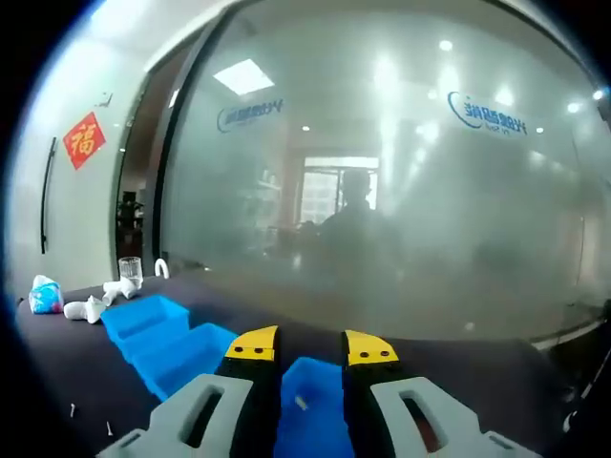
Prompt: Report the depth value at pixel [350, 121].
1: 38.8 centimeters
2: 23.5 centimeters
3: 14.3 centimeters
Response: 1: 38.8 centimeters

Prompt: Now find how far pixel [361, 206] is from pixel [350, 121].
1: 19.2 centimeters
2: 10.9 centimeters
Response: 1: 19.2 centimeters

Prompt: what is distance of pixel [202, 245] to the camera
1: 17.4 centimeters
2: 54.6 centimeters
3: 30.8 centimeters
Response: 2: 54.6 centimeters

Prompt: Which of these is closer to the viewer: pixel [193, 148] or pixel [294, 162]?
1: pixel [193, 148]
2: pixel [294, 162]
Response: 2: pixel [294, 162]

Prompt: Need the farther of pixel [219, 166] and pixel [244, 322] from the camera.
1: pixel [219, 166]
2: pixel [244, 322]
Response: 1: pixel [219, 166]

Prompt: What's the camera's distance to pixel [361, 206]?
1: 39.6 centimeters
2: 27.9 centimeters
Response: 1: 39.6 centimeters

